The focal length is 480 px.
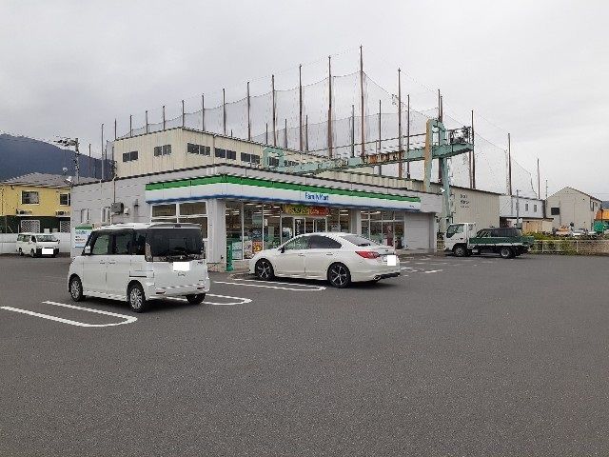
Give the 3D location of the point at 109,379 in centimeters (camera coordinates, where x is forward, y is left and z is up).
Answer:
(508, 205, -159)

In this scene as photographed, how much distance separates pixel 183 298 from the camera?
1141cm

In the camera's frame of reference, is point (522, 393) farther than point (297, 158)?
No

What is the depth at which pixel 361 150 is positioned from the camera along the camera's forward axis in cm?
5219

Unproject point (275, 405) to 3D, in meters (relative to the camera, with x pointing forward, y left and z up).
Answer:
(4.29, 0.26, -1.57)

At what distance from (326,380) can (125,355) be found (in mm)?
2727

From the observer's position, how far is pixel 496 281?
15.2m

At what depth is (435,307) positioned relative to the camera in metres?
9.84

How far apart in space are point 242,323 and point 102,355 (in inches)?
103

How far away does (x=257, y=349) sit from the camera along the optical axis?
634 centimetres

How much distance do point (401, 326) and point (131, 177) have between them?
56.6ft

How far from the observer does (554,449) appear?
3.41 m

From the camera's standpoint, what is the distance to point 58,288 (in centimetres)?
1388

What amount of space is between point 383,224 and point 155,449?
26660 mm

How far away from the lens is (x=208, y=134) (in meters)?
39.9

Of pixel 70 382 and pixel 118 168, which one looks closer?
pixel 70 382

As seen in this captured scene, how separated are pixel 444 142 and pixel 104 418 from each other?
32517mm

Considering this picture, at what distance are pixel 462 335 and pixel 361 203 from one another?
18918mm

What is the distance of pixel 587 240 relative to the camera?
33.0 meters

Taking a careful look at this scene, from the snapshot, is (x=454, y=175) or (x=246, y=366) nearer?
(x=246, y=366)

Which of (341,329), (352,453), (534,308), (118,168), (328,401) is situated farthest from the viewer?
(118,168)

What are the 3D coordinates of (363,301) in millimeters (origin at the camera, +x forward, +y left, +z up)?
(10844, -1336, -1635)

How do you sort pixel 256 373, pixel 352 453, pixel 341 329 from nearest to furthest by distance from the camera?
pixel 352 453 < pixel 256 373 < pixel 341 329
